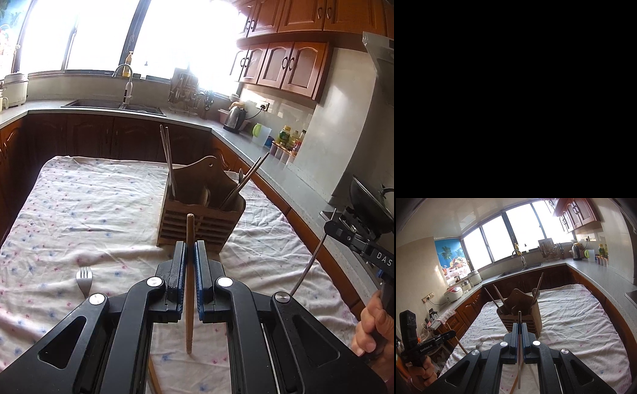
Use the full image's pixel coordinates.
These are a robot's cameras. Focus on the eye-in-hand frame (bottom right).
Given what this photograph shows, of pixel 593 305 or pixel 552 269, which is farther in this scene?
pixel 552 269

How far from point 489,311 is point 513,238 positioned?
5.740 ft

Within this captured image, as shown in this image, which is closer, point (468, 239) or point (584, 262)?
point (584, 262)

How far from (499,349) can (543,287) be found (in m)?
1.358

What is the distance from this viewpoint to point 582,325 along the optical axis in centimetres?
29.6

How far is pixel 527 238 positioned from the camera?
1.624 meters

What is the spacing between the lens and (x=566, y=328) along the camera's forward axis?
1.063 feet

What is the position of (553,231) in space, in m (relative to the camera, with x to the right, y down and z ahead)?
(0.714, -1.441, 1.413)

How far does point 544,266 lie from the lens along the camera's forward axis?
1204 mm

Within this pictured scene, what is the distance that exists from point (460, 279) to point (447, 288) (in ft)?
1.335

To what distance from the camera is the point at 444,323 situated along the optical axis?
777 mm

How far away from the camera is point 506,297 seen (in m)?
1.588

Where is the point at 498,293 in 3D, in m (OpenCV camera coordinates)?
(-0.086, -0.033, 0.391)

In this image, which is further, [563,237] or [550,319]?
[563,237]

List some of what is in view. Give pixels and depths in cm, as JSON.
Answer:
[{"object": "thin metal chopstick", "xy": [519, 317], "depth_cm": 14.0}]

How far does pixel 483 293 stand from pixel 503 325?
4.112 feet

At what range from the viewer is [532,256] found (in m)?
1.649

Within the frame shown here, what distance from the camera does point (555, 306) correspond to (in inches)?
18.51
